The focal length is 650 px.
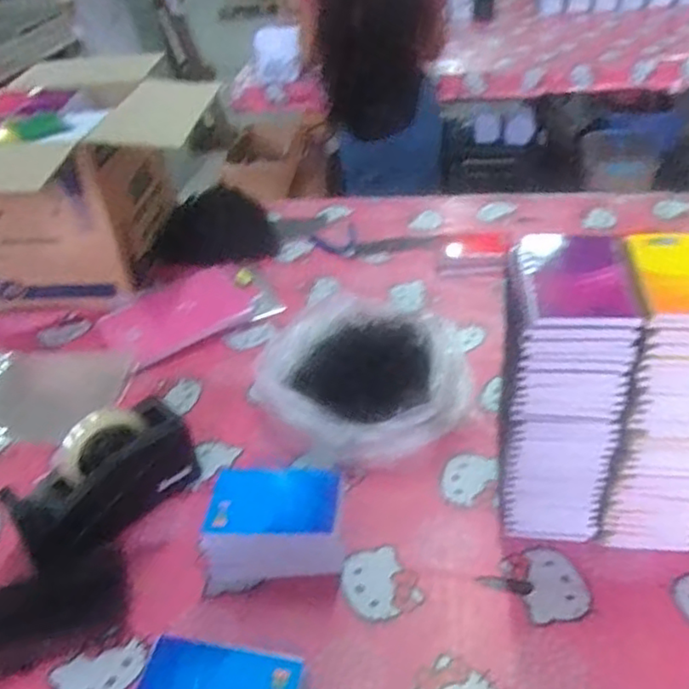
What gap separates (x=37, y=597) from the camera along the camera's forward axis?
669mm

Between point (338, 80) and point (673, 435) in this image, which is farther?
point (338, 80)

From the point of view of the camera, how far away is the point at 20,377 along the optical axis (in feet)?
3.187

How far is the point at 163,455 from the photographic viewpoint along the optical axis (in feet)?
2.448

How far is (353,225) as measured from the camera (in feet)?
4.221

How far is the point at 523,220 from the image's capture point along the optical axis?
3.916 ft

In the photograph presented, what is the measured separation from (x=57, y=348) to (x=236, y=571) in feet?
1.750

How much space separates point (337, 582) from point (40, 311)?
0.748 metres

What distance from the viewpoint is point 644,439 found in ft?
1.858

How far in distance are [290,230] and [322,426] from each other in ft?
1.943

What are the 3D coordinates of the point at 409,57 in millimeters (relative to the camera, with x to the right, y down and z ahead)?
(196, -865, 1932)

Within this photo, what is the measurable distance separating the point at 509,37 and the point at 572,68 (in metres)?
0.619

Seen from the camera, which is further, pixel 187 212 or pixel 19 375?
pixel 187 212

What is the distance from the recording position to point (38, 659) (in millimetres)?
632

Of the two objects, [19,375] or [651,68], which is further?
[651,68]

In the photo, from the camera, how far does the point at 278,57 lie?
88.99 inches

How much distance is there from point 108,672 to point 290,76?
2092mm

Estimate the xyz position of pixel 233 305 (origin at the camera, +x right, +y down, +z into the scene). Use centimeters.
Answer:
(-17.7, -6.2, 103.7)

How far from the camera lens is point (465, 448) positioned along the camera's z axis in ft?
2.600

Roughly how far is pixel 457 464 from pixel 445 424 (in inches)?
1.98

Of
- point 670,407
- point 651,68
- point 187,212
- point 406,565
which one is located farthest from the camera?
point 651,68

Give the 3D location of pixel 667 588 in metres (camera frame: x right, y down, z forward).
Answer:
(0.310, 0.234, 0.630)

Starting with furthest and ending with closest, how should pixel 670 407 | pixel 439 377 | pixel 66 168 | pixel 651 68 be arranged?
pixel 651 68 → pixel 66 168 → pixel 439 377 → pixel 670 407
